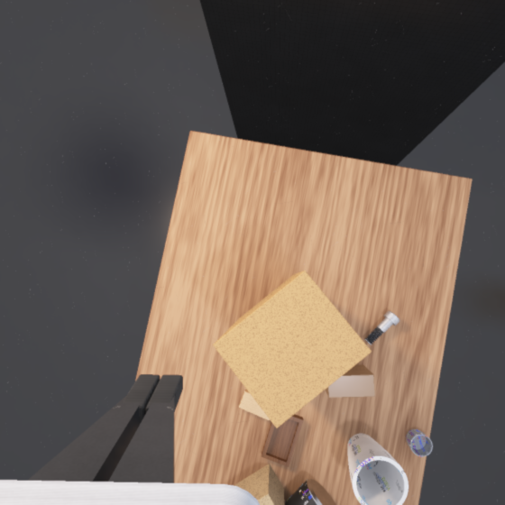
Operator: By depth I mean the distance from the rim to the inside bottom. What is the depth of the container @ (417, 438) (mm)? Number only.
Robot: 19
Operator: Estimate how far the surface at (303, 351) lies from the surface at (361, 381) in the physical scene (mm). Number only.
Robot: 228
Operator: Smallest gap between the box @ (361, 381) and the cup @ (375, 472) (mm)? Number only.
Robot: 70
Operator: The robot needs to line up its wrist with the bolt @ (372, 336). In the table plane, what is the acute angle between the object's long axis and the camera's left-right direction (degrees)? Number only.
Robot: 45
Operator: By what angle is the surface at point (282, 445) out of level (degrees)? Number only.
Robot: 0
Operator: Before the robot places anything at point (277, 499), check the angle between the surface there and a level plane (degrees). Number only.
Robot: 89
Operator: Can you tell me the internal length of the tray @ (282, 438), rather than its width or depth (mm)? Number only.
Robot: 68
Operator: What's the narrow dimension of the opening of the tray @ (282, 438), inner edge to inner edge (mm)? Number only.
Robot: 36
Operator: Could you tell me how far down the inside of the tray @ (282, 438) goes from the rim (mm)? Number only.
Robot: 8
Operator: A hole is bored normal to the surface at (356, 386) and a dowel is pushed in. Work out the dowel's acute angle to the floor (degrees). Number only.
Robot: 90
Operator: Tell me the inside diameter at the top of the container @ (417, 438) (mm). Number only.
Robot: 32
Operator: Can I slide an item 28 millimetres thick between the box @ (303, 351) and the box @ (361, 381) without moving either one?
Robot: yep
